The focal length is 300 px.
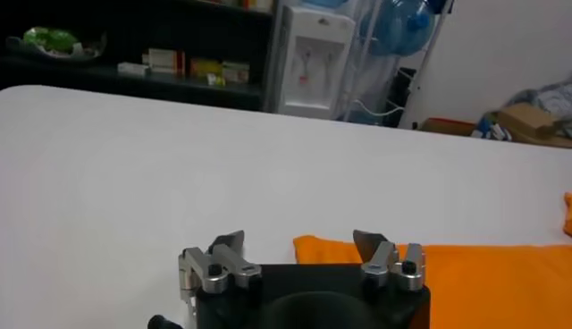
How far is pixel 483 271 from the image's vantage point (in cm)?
25.2

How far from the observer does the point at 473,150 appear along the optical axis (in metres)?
0.480

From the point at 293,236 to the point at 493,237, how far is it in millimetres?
209

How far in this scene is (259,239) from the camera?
0.242 meters

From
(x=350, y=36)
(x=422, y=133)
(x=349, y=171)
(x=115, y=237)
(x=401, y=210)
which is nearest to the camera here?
(x=115, y=237)

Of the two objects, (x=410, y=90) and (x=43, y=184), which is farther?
(x=410, y=90)

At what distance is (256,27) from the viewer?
1536 millimetres

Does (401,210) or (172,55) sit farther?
(172,55)

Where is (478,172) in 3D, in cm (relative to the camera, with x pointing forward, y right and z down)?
(41.4, 27.2, 0.5)

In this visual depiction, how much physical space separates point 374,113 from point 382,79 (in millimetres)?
212

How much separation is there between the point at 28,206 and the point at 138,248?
0.325 feet

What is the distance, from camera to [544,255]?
283mm

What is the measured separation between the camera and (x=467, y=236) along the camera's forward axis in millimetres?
290

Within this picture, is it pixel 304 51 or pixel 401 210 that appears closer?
pixel 401 210

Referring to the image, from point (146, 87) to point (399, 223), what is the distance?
5.081 feet

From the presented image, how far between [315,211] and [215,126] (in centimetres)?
19.2

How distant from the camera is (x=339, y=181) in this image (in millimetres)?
332

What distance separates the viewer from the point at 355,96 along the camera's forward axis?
1856mm

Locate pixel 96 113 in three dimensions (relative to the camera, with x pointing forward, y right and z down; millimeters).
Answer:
(370, -241, -71)

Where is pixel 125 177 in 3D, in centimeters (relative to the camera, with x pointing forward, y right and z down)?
(27.7, -15.2, 0.8)

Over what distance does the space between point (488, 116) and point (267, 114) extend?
6.972ft

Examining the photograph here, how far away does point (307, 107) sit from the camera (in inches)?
58.56

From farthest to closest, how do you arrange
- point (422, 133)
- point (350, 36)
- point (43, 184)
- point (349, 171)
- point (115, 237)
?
1. point (350, 36)
2. point (422, 133)
3. point (349, 171)
4. point (43, 184)
5. point (115, 237)
